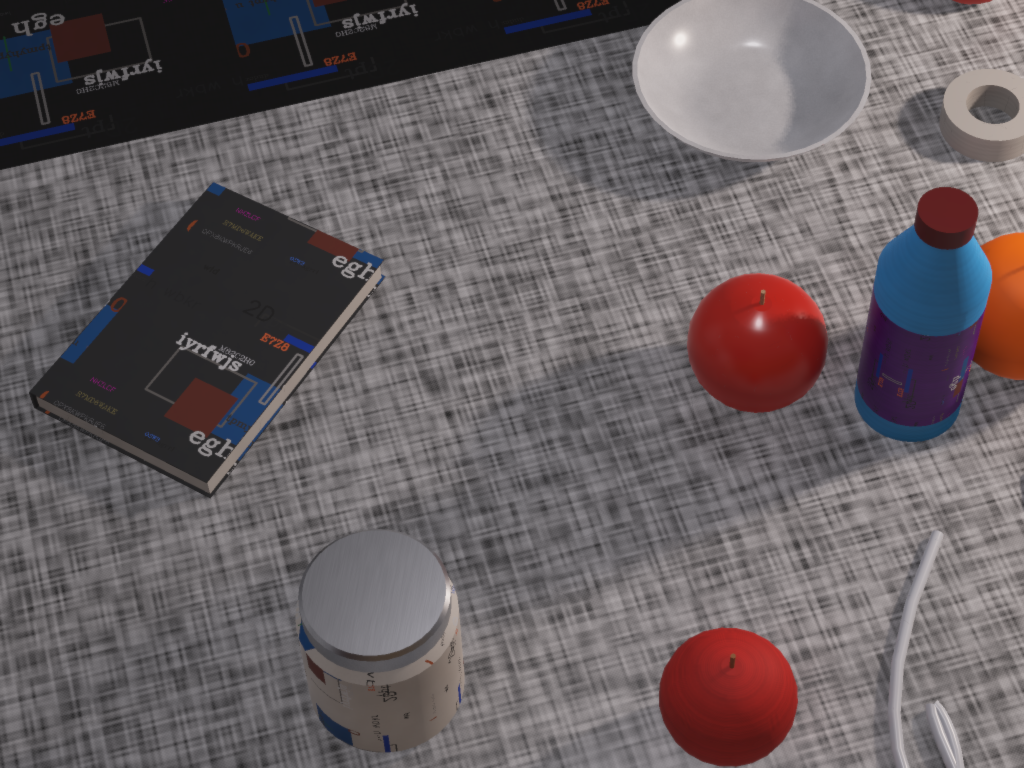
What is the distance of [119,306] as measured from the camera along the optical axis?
1.24 metres

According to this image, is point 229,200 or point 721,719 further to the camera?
point 229,200

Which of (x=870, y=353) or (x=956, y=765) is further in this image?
(x=870, y=353)

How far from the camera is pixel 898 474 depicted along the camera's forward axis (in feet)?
3.89

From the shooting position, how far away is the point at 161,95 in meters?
2.56

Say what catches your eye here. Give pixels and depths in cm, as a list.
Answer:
- bowl (751, 76): 135.4 cm

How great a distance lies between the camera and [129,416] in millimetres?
1199

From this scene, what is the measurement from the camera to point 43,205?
1.31 metres

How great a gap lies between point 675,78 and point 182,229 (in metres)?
0.32

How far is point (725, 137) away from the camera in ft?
4.35

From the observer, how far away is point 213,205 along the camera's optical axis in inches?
50.66

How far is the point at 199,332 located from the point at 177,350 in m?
0.02

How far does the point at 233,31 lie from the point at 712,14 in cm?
135.1

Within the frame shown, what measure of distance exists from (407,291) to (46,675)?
12.04 inches

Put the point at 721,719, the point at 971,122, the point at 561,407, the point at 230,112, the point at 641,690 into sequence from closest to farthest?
the point at 721,719 < the point at 641,690 < the point at 561,407 < the point at 971,122 < the point at 230,112

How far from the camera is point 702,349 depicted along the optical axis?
1.17m

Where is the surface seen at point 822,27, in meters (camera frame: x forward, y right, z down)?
(1.351, 0.192, -0.220)

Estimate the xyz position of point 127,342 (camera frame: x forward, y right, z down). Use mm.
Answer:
(1229, -216, -23)
